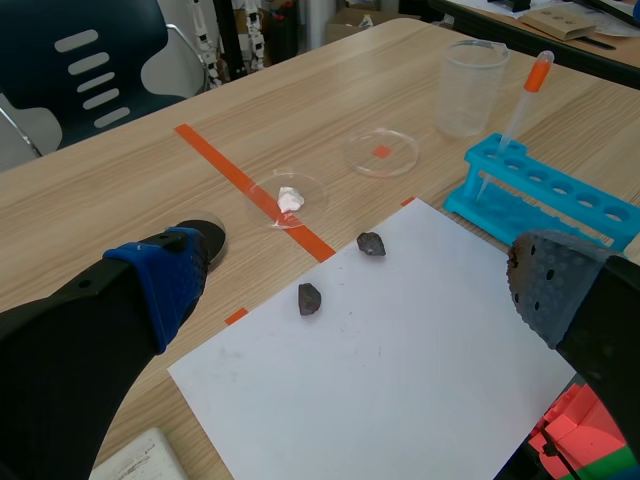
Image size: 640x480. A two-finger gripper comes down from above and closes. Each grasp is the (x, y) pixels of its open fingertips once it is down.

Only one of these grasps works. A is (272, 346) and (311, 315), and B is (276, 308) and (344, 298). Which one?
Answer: B

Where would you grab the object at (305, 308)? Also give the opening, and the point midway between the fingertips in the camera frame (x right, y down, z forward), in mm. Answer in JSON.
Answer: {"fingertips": [[287, 306], [333, 297]], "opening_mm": 40, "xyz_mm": [-11, 47, 339]}

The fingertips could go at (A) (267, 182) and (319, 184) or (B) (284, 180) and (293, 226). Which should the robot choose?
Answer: B

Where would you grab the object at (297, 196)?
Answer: [[269, 203], [313, 202]]

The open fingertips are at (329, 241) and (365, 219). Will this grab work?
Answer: No

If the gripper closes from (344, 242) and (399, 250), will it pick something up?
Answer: Yes

